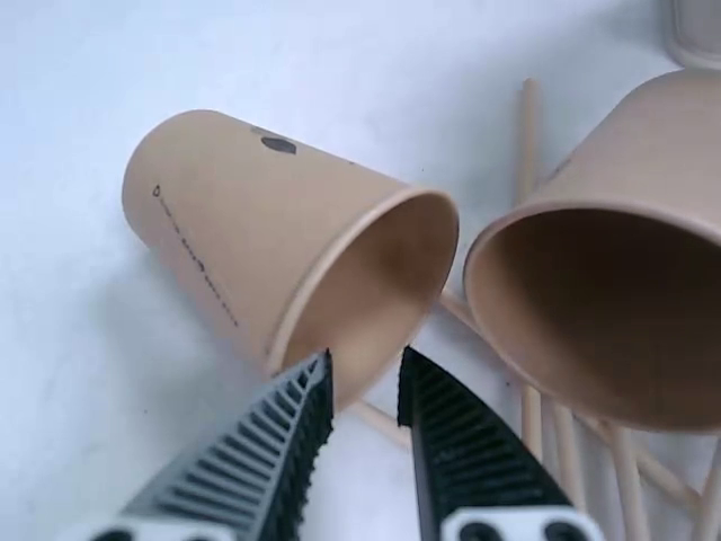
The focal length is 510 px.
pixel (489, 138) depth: 189mm
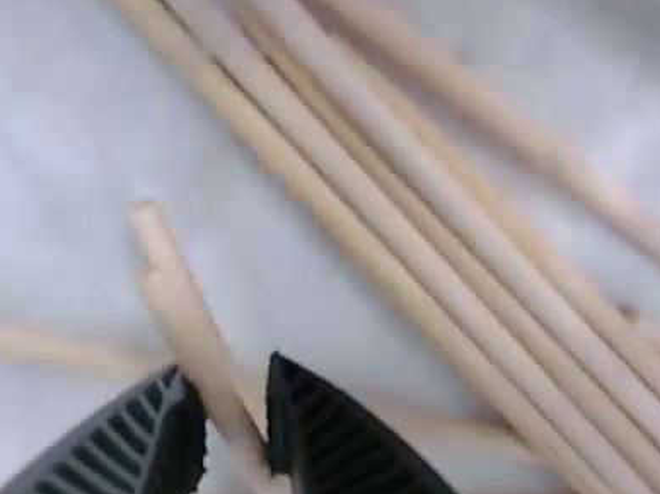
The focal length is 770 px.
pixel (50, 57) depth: 122mm
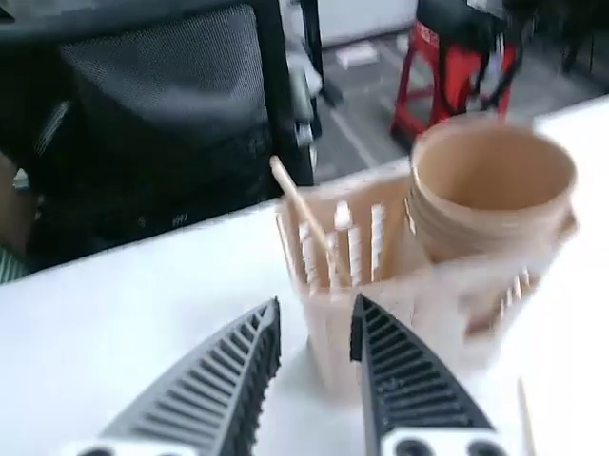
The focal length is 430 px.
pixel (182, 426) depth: 80mm
